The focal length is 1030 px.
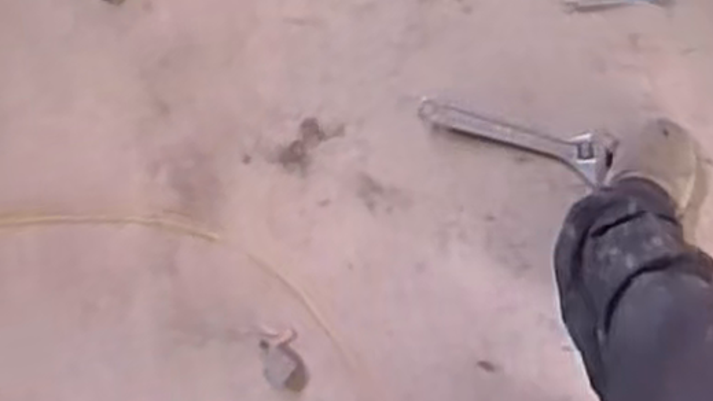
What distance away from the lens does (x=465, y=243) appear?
56.23 inches

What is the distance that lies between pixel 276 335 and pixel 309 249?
13.6cm

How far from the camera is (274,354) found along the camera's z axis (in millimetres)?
1507

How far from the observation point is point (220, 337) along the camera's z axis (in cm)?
151.2

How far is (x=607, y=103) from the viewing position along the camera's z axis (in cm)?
140.2

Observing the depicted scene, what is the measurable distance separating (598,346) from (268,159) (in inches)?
21.73

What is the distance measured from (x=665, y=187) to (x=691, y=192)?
0.178ft

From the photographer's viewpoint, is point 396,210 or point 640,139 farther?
point 396,210

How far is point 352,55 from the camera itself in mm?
1440

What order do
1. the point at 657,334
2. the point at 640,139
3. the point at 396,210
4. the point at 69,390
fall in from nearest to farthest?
the point at 657,334 < the point at 640,139 < the point at 396,210 < the point at 69,390

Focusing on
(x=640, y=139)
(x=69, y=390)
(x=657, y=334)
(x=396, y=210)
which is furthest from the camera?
(x=69, y=390)

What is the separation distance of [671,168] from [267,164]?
0.560m

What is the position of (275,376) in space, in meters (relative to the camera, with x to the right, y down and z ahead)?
(-0.116, 0.255, 1.513)

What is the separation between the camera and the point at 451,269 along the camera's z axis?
56.77 inches

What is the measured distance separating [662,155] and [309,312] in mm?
544

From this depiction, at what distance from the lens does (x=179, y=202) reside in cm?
148.2

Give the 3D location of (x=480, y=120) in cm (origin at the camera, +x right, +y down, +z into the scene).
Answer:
(16.7, -10.8, 137.1)

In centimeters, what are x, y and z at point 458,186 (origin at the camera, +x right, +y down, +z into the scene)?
(14.1, -2.0, 141.5)

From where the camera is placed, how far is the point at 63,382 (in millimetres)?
1590

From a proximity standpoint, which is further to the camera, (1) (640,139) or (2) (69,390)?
(2) (69,390)

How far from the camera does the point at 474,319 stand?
1.445m

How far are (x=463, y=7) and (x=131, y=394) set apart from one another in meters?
0.755
